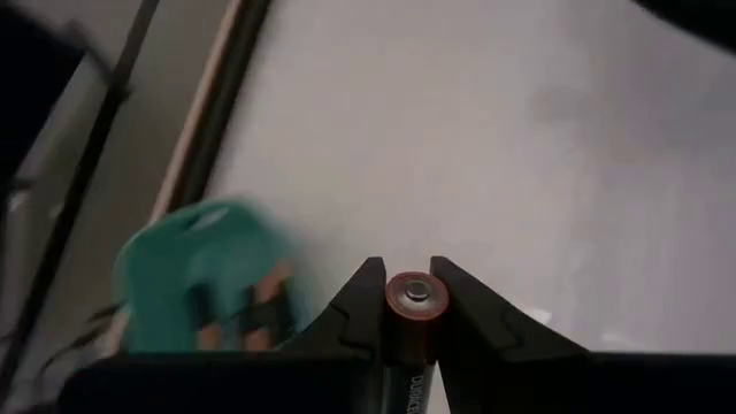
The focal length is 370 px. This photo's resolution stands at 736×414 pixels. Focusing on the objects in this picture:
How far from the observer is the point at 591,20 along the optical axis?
28.1cm

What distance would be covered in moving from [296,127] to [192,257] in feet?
0.420

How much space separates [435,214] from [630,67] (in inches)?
7.10

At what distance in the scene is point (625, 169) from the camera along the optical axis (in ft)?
0.844

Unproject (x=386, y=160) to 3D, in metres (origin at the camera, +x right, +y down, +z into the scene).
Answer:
(0.012, -0.038, 0.283)

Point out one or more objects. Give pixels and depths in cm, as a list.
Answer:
- battery (411, 301): 8.2 cm
- green bin (197, 276): 27.8 cm

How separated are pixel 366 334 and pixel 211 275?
0.247m

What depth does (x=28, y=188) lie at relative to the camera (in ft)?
4.570

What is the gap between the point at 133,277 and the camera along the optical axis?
248mm

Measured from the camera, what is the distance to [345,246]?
275 mm

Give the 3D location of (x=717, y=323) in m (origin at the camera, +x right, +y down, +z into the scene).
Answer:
(0.218, 0.071, 0.232)

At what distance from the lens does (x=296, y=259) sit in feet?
0.913

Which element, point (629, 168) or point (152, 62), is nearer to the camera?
point (629, 168)

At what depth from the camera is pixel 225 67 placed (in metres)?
0.304

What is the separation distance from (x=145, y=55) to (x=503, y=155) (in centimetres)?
157.1

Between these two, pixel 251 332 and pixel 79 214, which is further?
pixel 79 214

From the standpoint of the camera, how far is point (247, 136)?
0.303m
